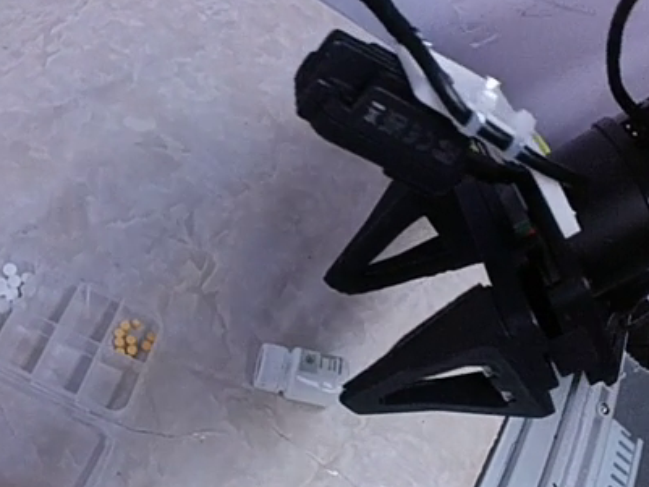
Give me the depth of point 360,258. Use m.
Its depth is about 0.24 m.
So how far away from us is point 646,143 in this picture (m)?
Roughly 0.18 m.
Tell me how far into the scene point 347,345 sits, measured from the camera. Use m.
Maybe 0.35 m.
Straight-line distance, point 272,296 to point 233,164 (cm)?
Somewhere around 11 cm.
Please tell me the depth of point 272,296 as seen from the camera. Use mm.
Somewhere near 354 mm.
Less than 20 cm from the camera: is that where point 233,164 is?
no
